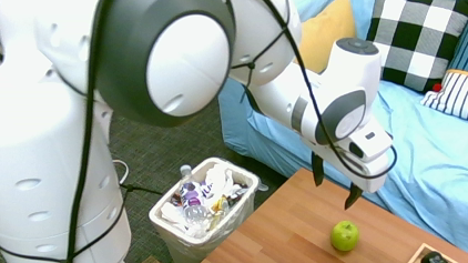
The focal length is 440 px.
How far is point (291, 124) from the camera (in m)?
0.69
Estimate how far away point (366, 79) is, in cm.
67.7
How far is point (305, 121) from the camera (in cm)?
65.6
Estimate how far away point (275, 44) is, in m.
0.44
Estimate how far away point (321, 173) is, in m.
0.93
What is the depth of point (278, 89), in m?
0.68
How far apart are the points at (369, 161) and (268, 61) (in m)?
0.35
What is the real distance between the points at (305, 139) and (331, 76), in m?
0.24
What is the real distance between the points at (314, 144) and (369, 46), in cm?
24.9
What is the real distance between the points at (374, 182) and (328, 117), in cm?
19.6
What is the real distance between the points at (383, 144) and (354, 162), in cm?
6.9
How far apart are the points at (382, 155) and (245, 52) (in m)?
0.39
